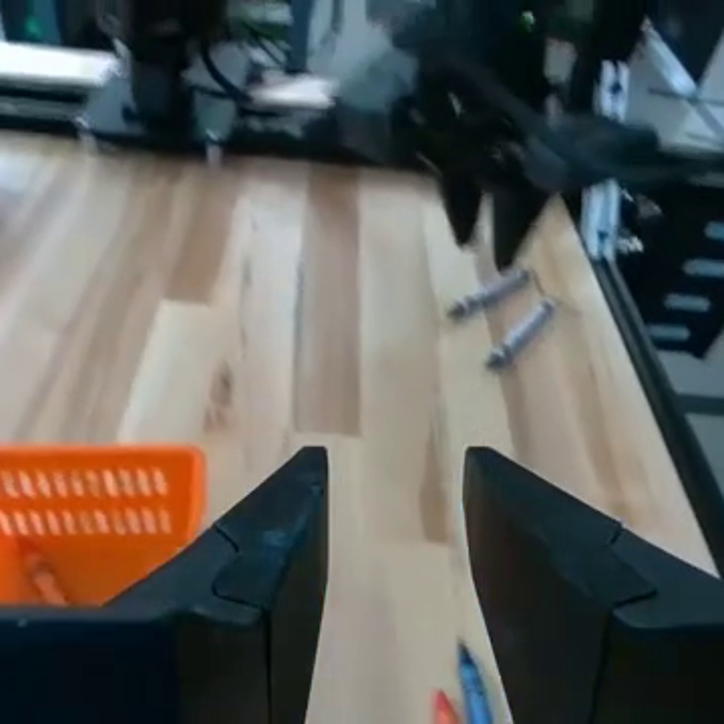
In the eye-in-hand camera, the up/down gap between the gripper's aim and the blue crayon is 0.164 meters down.
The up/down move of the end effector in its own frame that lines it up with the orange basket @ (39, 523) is 0.111 meters down.
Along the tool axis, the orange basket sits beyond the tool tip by 0.155 meters.
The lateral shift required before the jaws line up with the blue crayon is 0.043 meters right.
